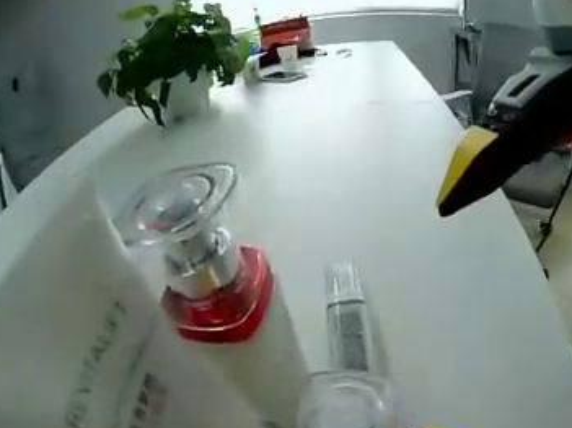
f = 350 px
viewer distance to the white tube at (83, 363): 5.8 centimetres
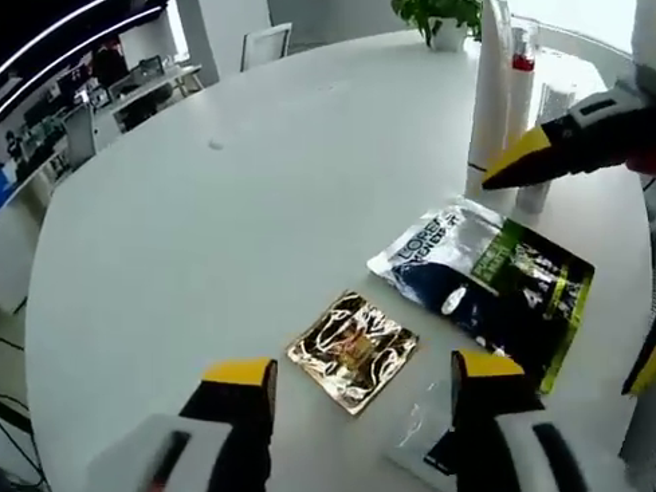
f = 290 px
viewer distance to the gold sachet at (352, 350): 16.9 centimetres
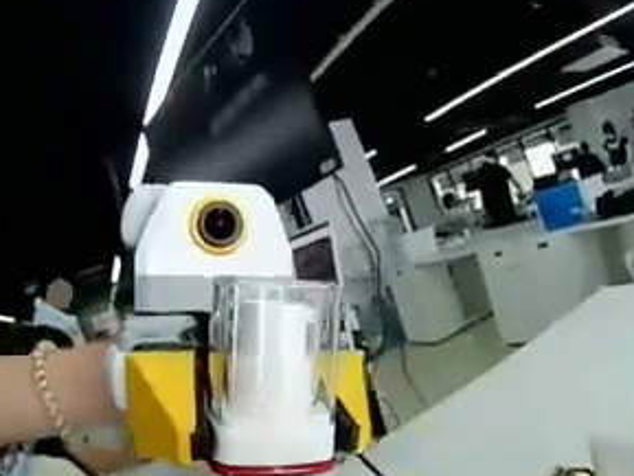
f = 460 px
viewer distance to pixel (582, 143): 517.5 centimetres
